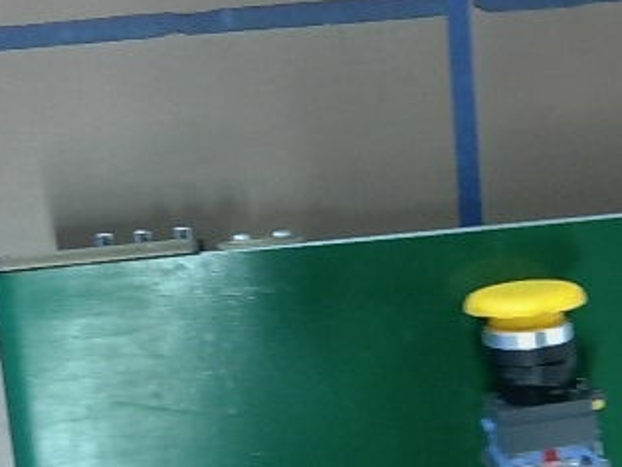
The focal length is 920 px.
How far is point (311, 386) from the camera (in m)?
0.337
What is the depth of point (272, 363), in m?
0.336
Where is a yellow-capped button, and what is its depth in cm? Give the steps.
Pixel: (533, 303)
Endpoints: (464, 304), (581, 304)
Size in pixels = 581 - 464 = 117 px
Actual size ≈ 4.0 cm
Distance = focal length * actual size / size in pixels = 920 * 4.0 / 117 = 31.5 cm
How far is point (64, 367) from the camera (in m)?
0.336
